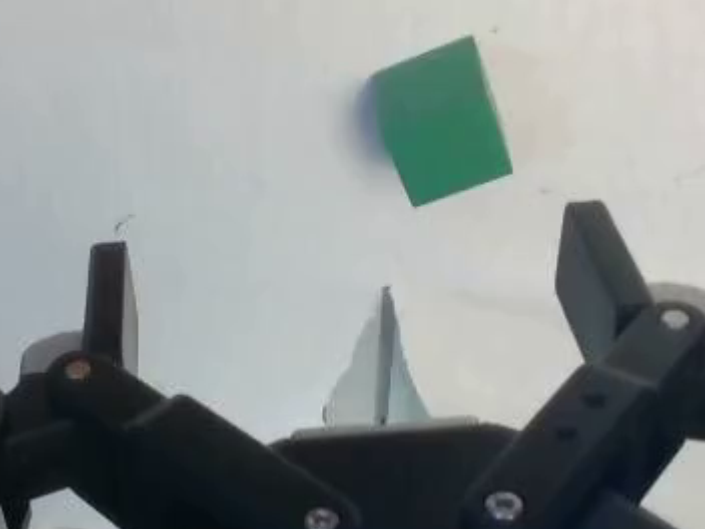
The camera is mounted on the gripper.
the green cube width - 51 mm
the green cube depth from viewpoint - 564 mm
